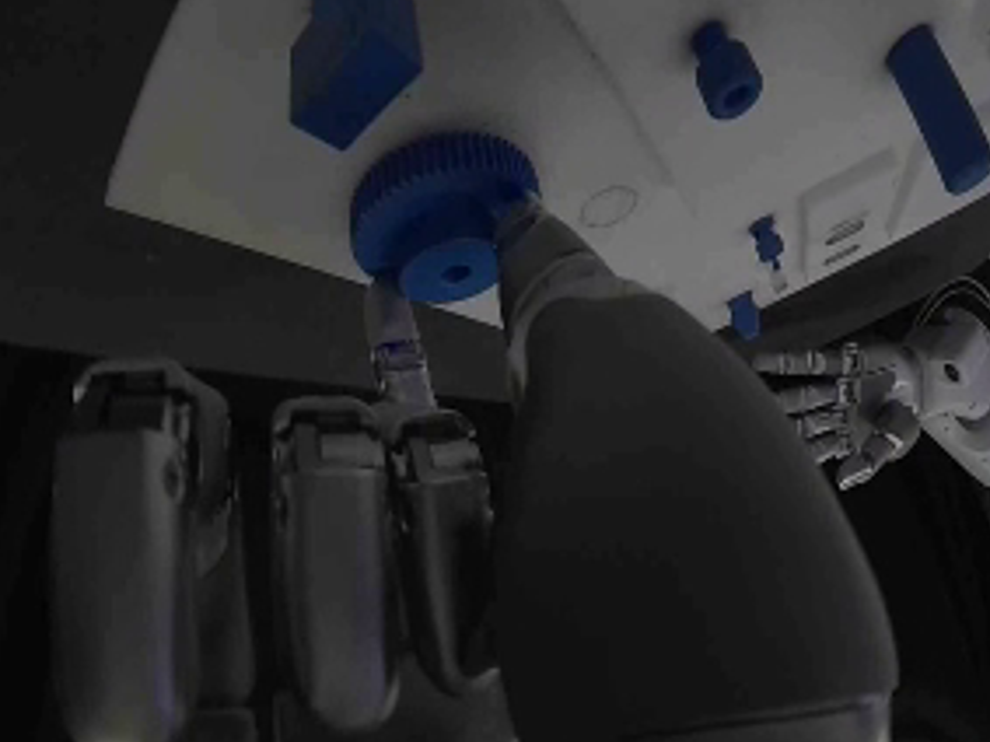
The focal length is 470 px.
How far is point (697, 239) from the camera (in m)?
0.215
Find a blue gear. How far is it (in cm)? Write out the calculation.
Position in the image: (428, 215)
Endpoints: (400, 288), (474, 134)
Span in the image = √((474 - 400)² + (288 - 134)²) = 171 px
Physical span ≈ 4.6 cm
Depth = focal length × physical span / span in the image = 470 × 4.6 / 171 = 12.6 cm
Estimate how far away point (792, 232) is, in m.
0.232
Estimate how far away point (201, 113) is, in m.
0.090
